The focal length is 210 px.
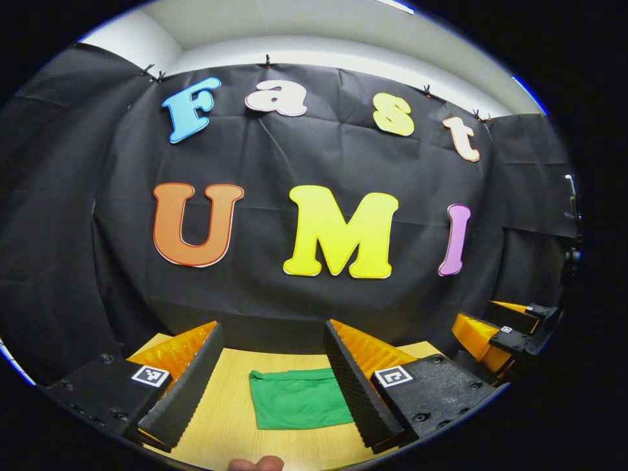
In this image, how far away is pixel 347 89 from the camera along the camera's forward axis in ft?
2.12

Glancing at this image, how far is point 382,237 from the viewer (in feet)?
2.10

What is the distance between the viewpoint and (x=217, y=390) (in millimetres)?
355

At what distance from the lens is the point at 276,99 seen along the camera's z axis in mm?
615

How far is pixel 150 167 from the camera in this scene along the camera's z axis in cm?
53.4

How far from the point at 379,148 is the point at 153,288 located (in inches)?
37.48

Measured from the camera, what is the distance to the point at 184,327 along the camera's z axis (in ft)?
1.79

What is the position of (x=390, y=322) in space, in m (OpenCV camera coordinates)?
(0.282, 0.339, 0.643)

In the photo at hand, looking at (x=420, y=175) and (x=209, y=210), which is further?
(x=420, y=175)

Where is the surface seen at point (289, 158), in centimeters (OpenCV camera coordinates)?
(-7.0, -27.6, 61.8)

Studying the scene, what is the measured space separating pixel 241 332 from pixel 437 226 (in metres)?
0.78

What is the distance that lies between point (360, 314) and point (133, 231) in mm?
820

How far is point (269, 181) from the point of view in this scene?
61.0cm

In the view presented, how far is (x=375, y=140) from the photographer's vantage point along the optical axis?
66.0 cm

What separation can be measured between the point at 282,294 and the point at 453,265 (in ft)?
2.07

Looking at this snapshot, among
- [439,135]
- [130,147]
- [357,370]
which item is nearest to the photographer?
[357,370]

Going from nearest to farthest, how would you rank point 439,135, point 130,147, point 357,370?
point 357,370 < point 130,147 < point 439,135

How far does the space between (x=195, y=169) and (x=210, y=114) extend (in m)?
0.26

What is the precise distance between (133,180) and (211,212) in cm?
34.1

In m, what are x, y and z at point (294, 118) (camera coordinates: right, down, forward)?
(-0.051, -0.460, 0.621)

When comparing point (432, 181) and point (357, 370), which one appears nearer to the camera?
point (357, 370)

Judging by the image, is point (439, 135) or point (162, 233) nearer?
point (162, 233)

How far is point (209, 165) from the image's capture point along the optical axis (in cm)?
58.7
